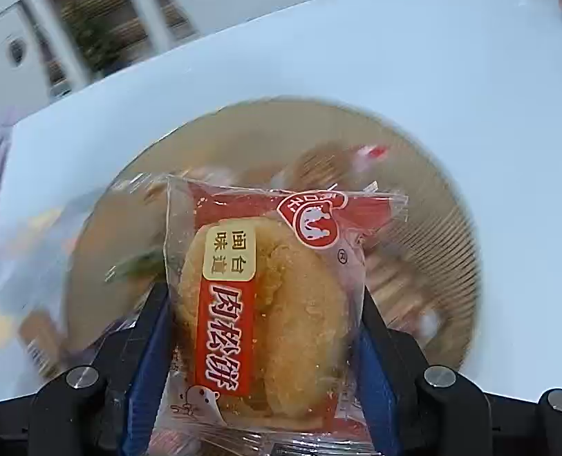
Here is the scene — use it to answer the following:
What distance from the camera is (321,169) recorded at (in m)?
0.250

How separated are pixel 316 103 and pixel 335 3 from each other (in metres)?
0.270

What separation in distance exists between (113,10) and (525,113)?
1.627 meters

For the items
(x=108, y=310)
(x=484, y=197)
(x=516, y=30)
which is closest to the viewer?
(x=108, y=310)

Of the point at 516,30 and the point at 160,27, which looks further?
the point at 160,27

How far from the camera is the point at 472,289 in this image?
21.3 cm

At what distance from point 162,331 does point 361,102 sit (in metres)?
0.348

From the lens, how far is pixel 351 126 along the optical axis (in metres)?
0.286

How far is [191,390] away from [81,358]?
189 millimetres

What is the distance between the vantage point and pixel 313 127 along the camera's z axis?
30.1 centimetres

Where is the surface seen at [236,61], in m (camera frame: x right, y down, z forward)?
(-0.050, -0.191, 0.461)

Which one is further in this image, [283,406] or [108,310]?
[108,310]

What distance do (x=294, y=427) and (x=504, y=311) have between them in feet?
0.791

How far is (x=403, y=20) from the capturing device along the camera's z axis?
17.18 inches

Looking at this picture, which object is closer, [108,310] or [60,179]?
[108,310]

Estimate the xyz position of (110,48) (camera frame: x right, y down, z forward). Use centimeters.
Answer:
(-68.2, -71.1, 149.1)

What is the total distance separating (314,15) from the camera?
473mm

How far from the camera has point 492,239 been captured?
0.981 ft

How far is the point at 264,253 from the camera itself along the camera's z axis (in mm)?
90

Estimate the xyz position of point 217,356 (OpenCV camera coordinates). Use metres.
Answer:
(-0.013, 0.028, 0.089)

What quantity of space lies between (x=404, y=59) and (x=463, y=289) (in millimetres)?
283

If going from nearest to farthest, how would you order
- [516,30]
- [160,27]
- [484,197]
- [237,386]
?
[237,386], [484,197], [516,30], [160,27]

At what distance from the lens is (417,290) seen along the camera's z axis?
0.226 meters
